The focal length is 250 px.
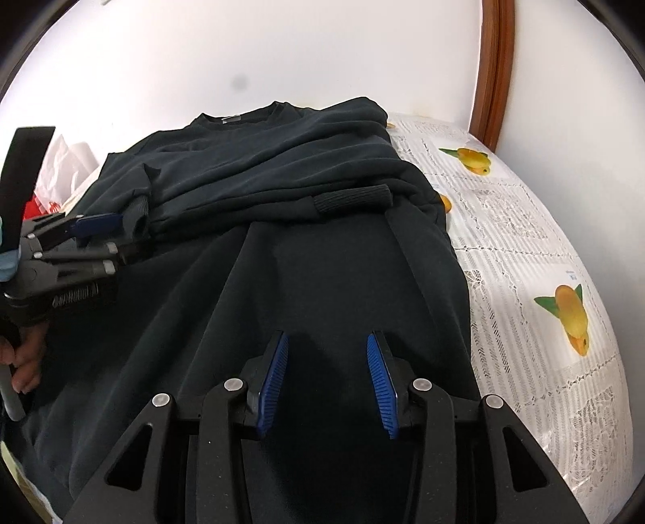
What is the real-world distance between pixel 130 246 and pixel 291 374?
0.535 feet

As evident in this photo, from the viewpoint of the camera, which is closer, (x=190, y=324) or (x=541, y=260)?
(x=190, y=324)

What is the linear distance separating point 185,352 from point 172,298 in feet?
0.115

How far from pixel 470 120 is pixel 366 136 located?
1.213 feet

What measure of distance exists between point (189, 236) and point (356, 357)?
14.6 centimetres

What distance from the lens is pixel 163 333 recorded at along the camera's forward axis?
0.113m

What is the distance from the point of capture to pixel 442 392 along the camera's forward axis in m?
0.069

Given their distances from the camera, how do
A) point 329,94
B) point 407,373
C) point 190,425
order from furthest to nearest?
point 329,94 > point 407,373 > point 190,425

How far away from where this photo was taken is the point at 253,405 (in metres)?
0.067

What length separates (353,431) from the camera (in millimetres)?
91

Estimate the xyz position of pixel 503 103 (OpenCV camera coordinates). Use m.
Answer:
(0.351, -0.333, 0.315)

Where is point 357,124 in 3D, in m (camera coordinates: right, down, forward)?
(0.034, -0.165, 0.245)

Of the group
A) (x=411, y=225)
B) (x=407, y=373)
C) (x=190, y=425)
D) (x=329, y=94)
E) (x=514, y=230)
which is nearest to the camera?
(x=190, y=425)

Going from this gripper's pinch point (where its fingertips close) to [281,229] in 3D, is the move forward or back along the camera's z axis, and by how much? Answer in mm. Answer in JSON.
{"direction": "forward", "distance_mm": 34}

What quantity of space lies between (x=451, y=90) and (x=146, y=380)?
0.620 m

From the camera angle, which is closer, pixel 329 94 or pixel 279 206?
pixel 279 206

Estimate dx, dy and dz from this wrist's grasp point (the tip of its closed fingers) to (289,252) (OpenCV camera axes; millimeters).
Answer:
(-24, -48, 22)

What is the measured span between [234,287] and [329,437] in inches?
3.50

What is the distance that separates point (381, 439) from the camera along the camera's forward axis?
87mm

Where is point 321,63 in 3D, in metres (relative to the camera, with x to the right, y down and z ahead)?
(-0.010, -0.393, 0.349)

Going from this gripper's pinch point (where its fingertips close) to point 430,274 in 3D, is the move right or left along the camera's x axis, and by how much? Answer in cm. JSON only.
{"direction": "right", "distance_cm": 5.5}

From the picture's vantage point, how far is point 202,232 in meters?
0.167

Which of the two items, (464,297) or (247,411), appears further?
(464,297)

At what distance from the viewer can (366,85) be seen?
383 mm

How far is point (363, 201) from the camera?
0.546ft

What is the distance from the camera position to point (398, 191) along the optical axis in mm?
173

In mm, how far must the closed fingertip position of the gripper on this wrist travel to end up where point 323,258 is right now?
48
